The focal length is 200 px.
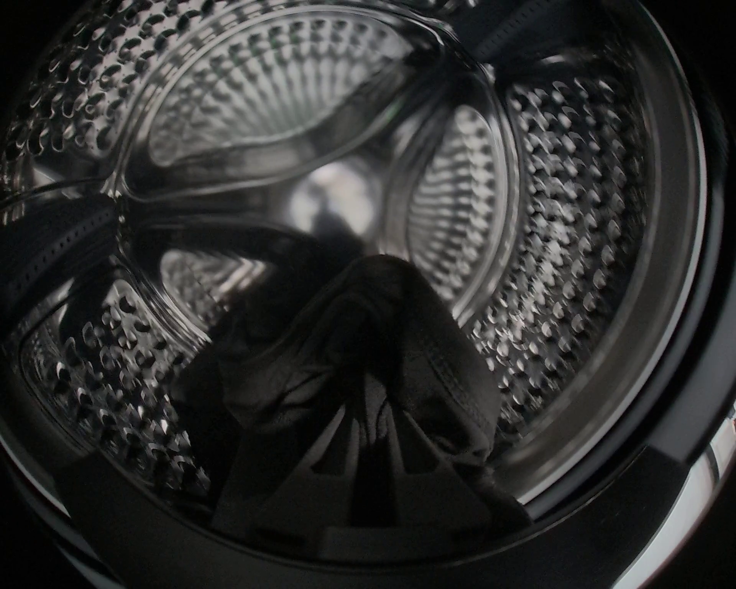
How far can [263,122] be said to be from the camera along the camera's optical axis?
12.0 cm

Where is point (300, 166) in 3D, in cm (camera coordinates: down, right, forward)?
(-10.7, -5.6, 14.6)

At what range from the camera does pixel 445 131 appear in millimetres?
160

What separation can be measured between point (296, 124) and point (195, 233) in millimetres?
135

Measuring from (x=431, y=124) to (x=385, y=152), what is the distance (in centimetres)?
5.9

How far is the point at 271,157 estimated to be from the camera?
13.6 cm

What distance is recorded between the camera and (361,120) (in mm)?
134

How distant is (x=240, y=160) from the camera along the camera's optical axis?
131 millimetres

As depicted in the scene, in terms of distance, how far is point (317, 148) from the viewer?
0.460 ft

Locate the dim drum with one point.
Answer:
(567,231)

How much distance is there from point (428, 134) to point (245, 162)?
16.9cm

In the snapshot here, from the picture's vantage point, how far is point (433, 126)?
15.2cm

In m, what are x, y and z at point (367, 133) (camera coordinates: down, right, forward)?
(-0.136, 0.000, 0.141)

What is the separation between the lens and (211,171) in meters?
0.129

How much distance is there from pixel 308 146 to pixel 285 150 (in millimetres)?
20
